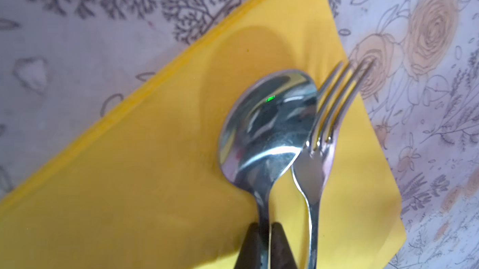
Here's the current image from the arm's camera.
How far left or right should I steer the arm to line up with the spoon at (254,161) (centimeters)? left: 0.3
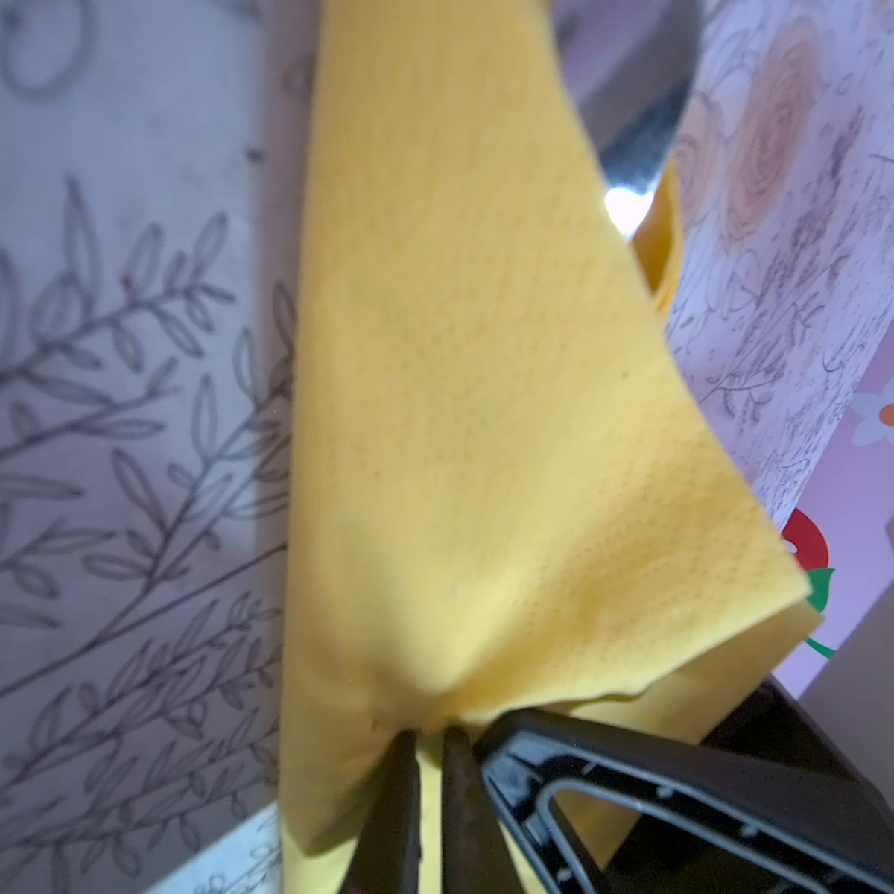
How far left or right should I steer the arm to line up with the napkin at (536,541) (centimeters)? right: 1.8
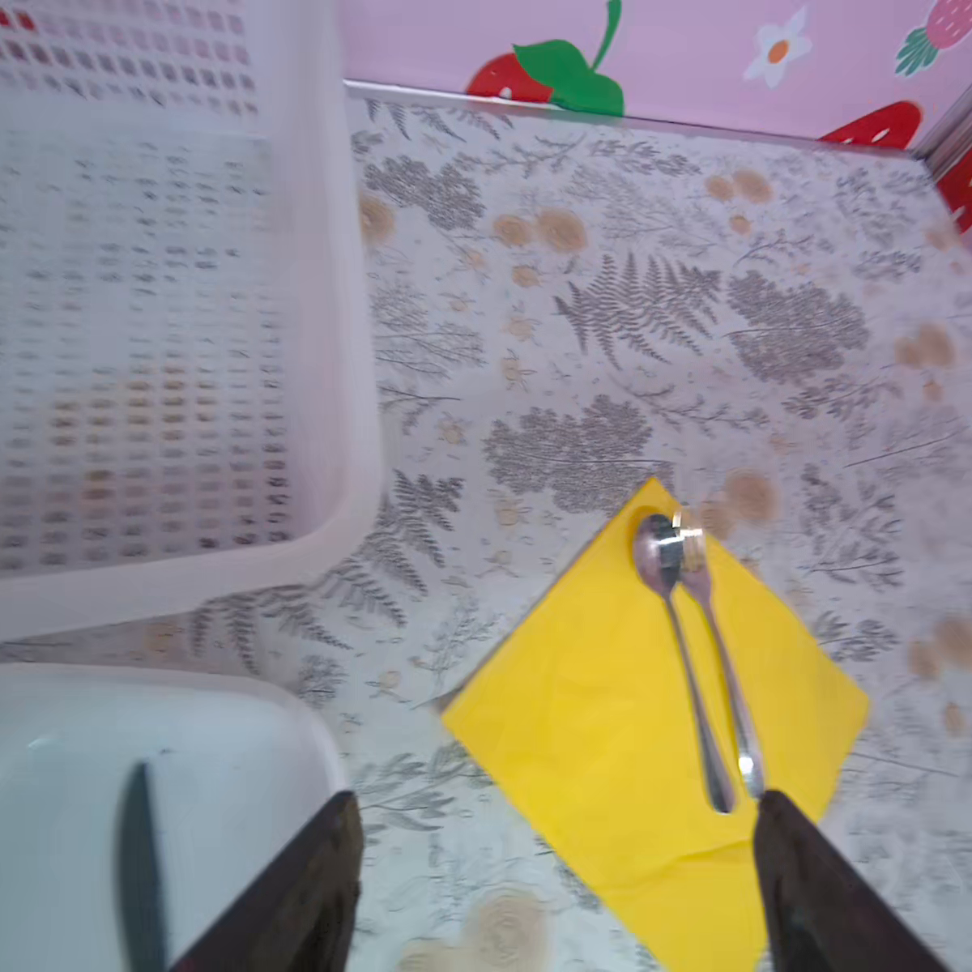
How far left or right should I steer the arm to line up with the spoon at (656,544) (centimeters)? right: 6.2
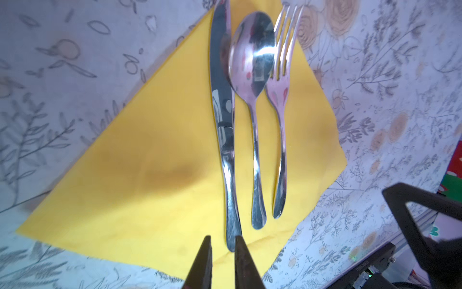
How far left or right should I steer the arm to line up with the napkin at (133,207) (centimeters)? left: 5.9
